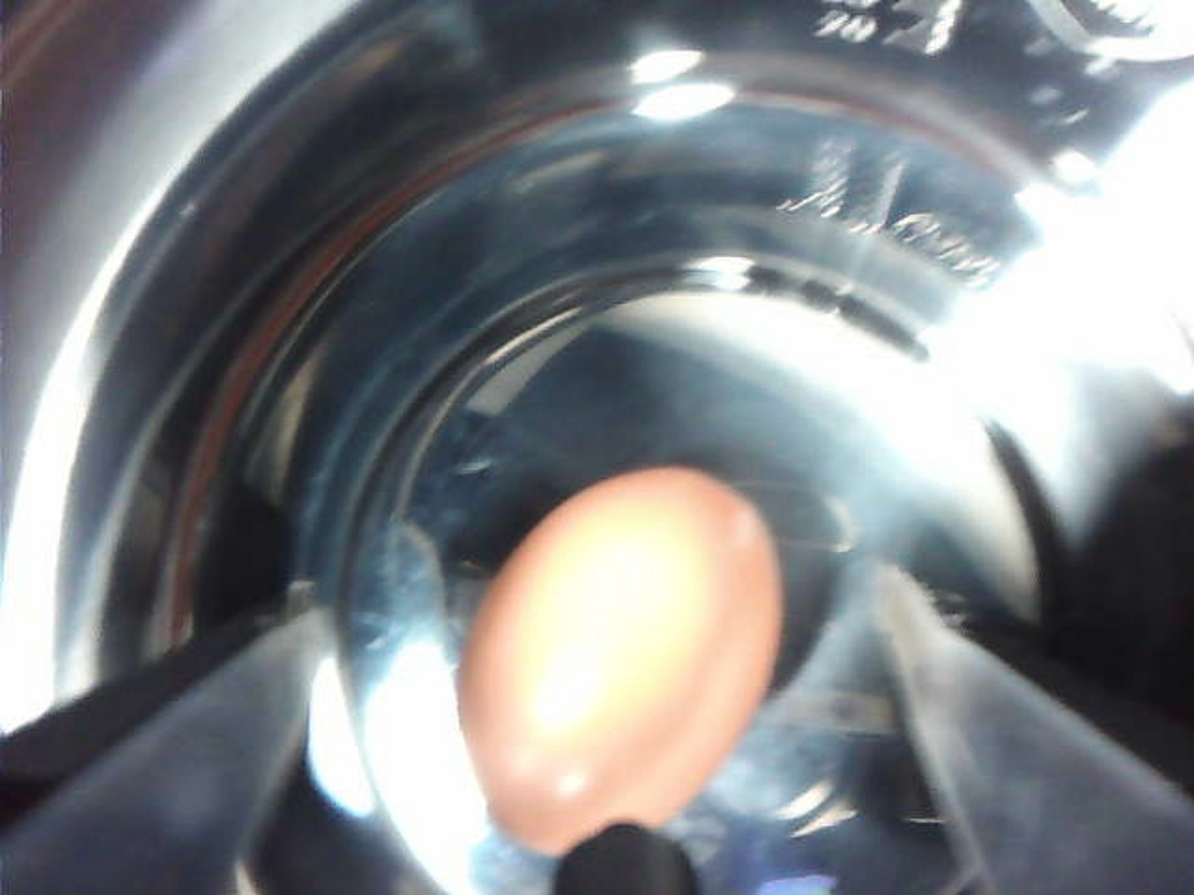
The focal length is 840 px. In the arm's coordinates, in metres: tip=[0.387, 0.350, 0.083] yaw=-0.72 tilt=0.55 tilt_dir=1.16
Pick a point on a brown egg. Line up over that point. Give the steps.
Brown egg: at (624, 638)
Where the gripper would land: (611, 607)
Offset right in the image ≈ 0.005 m
Offset up in the image ≈ -0.003 m
Image right, in the arm's axes = (cos(yaw), sin(yaw)) = (cos(-0.72), sin(-0.72)) = (0.752, -0.659)
Image up, in the arm's axes = (-sin(yaw), cos(yaw)) = (0.659, 0.752)
Move = offset right × image right + offset up × image up = 0.005 × (0.752, -0.659) + (-0.003) × (0.659, 0.752) = (0.002, -0.006) m
Goal = tip + move = (0.387, 0.350) + (0.002, -0.006) = (0.389, 0.344) m
Length of the move = √(0.002² + (-0.006)²) = 0.006 m
Lined up to begin with (within 0.02 m)? 0.006 < 0.02, so yes
